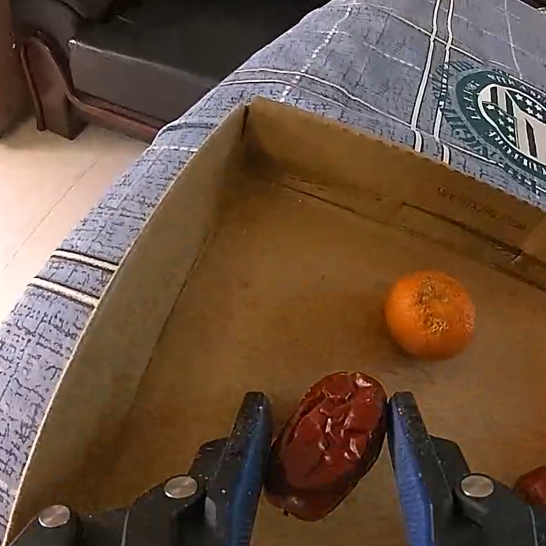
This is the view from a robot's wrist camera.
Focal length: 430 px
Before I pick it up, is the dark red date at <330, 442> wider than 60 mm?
no
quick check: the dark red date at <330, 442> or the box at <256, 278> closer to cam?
The dark red date is nearer the lens.
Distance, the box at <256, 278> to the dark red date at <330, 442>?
It comes to 7.1 cm.
